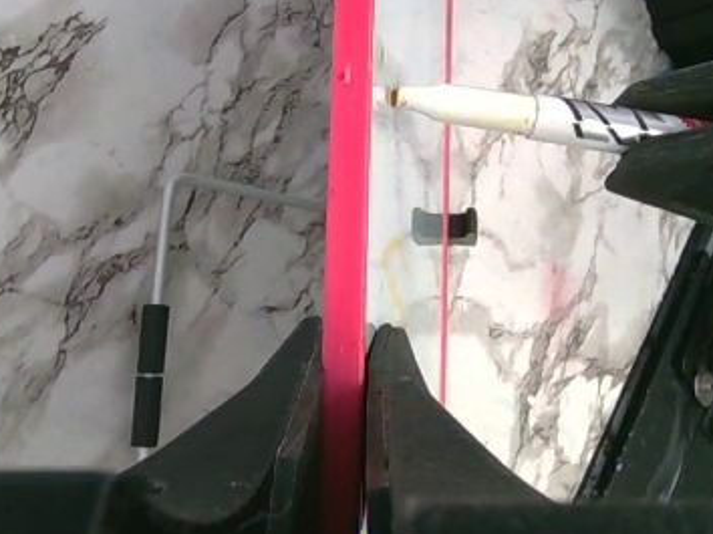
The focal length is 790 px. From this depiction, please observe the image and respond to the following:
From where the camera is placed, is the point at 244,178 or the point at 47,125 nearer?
the point at 47,125

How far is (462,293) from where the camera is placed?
431 mm

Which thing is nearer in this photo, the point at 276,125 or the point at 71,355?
the point at 71,355

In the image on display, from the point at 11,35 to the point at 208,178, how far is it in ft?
0.29

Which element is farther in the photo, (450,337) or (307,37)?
(450,337)

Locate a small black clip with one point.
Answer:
[434,226]

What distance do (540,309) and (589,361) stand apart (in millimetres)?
61

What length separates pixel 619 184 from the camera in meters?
0.17

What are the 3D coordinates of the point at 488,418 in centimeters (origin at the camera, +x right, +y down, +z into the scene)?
(7.4, 8.4, 44.0)

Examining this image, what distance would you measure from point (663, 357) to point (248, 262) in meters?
0.35

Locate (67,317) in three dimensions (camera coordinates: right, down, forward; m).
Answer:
(-0.106, 0.018, 0.291)

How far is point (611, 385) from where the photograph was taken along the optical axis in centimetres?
52.1

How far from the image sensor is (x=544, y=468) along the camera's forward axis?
1.541 feet

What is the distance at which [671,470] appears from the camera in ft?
1.83

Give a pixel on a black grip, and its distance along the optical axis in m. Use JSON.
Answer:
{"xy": [156, 341], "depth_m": 0.305}

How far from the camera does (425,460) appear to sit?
0.292ft

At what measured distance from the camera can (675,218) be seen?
1.951ft

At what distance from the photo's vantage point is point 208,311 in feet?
1.08
